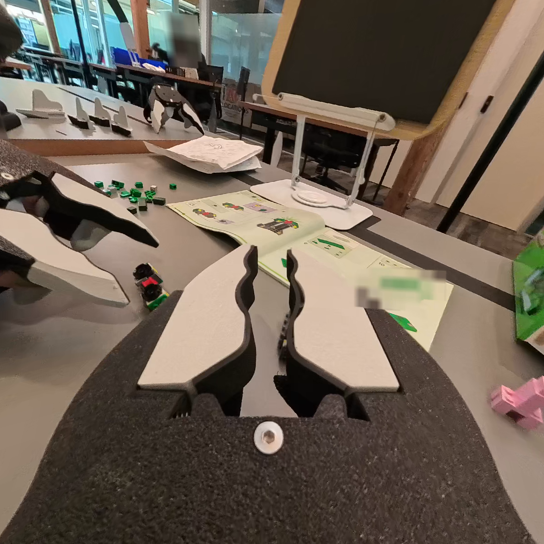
Is the distance from the camera to pixel 203,101 greater than the distance to pixel 324,14?
A: Yes B: No
-> A
I want to know how far pixel 324,14 is from pixel 203,101.
A: 338.5 cm B: 685.5 cm C: 2811.0 cm D: 1388.2 cm
-> A
Pixel 80,412 or pixel 513,375: which one is farther away from the camera?
A: pixel 513,375 B: pixel 80,412
-> A
